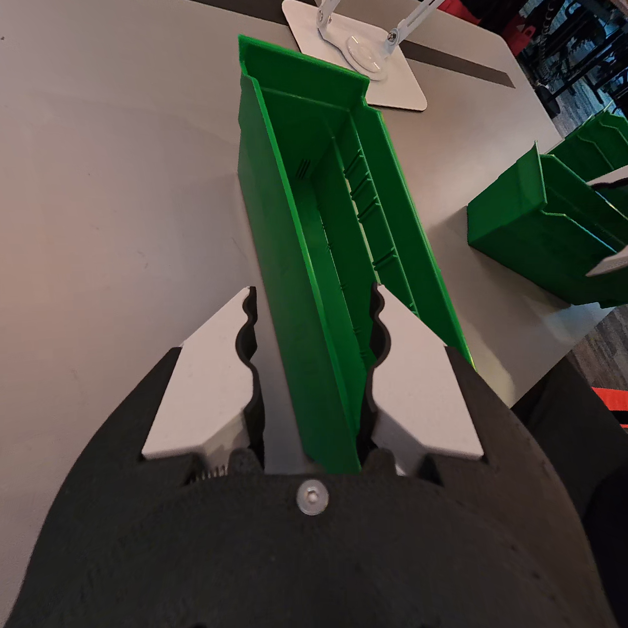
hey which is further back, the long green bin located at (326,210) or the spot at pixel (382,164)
the long green bin located at (326,210)
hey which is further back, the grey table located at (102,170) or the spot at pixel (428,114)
the spot at pixel (428,114)
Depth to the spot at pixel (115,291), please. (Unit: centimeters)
18.9 cm
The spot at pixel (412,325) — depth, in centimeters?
10.0 cm
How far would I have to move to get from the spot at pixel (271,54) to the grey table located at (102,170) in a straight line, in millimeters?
155 mm
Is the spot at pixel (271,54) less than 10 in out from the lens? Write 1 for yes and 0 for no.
1
